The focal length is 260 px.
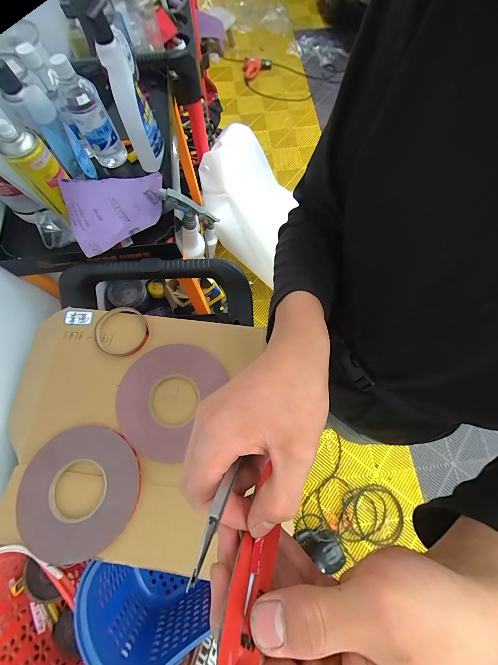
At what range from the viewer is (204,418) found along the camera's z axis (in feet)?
0.535

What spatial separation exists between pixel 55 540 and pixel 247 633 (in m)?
0.374

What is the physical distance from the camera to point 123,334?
45.0 centimetres

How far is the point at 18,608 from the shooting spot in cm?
41.1

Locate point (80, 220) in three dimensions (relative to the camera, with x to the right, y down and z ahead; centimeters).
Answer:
(-31.4, -20.8, 47.9)

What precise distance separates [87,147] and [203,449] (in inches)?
27.67

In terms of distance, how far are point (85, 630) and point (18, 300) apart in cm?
60.1

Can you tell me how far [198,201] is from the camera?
116.3cm

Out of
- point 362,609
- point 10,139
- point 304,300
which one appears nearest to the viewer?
point 362,609

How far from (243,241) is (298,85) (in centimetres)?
150.9

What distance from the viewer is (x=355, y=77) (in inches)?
8.40

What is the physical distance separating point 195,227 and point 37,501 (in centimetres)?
54.9

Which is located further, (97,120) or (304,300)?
(97,120)

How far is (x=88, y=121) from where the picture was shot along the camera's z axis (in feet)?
1.548

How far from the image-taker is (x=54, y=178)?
42.3 cm

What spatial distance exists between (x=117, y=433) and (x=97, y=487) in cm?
7.5

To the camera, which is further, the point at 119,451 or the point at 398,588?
the point at 119,451

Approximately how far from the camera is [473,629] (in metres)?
0.117

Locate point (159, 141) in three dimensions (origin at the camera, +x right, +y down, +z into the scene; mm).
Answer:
(-193, -412, 556)

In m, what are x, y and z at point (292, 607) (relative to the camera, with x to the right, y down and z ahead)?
(0.020, 0.129, 0.120)

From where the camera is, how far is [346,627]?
0.369ft

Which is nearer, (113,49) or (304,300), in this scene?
(304,300)

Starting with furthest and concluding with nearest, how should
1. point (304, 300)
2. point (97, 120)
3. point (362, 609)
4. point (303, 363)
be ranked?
point (97, 120), point (304, 300), point (303, 363), point (362, 609)
